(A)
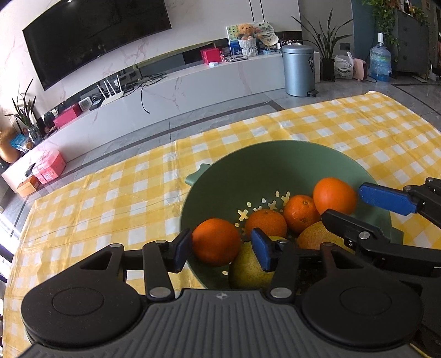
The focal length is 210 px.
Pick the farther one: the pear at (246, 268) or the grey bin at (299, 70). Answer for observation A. the grey bin
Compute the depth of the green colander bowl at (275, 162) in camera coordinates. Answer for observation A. 25 cm
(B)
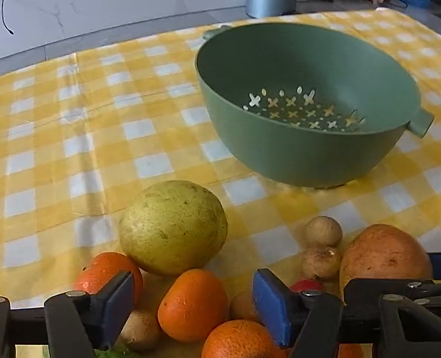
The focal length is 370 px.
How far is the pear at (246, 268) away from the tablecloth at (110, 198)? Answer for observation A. 30 cm
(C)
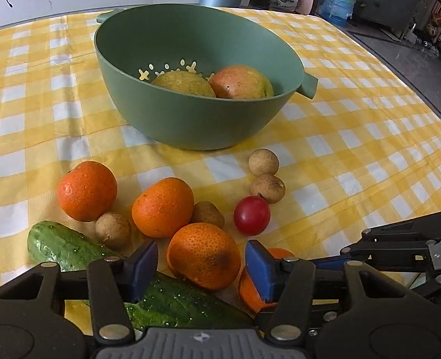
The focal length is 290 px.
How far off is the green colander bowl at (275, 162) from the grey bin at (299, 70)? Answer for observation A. 140 cm
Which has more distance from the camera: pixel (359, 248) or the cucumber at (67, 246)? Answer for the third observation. pixel (359, 248)
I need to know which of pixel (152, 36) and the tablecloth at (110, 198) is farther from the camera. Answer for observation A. pixel (152, 36)
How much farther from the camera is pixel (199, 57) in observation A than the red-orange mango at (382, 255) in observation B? 135 cm
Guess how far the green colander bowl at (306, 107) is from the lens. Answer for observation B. 40 cm
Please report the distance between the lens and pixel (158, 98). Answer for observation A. 141 cm
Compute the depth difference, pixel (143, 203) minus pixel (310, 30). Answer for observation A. -111 cm
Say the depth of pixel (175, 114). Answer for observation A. 153 cm
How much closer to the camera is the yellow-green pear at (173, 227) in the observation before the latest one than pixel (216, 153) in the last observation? 6 cm
